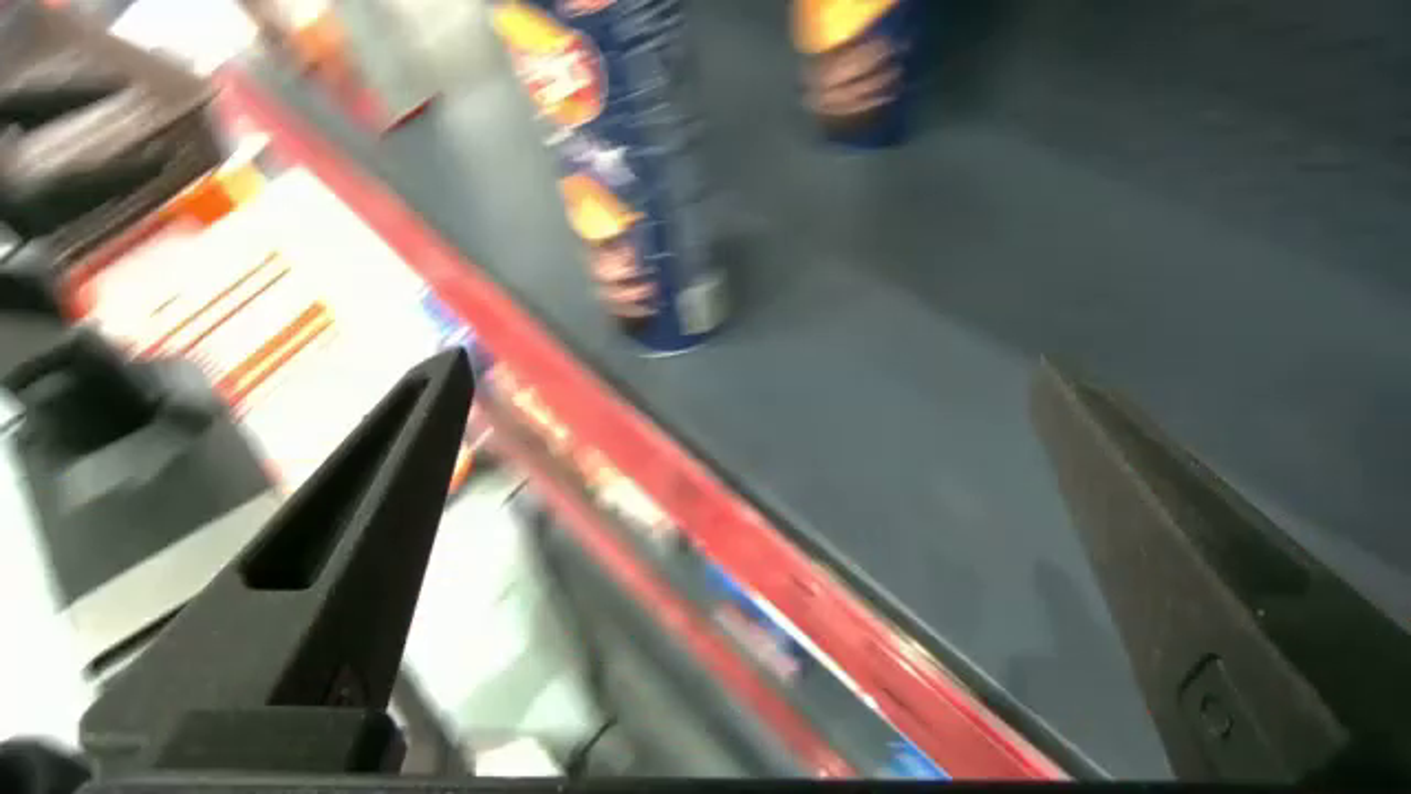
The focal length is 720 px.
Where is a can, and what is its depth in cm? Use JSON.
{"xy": [854, 89], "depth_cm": 40.9}
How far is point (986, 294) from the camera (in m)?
0.360
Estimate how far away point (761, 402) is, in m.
0.347
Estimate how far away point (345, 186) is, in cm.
51.7
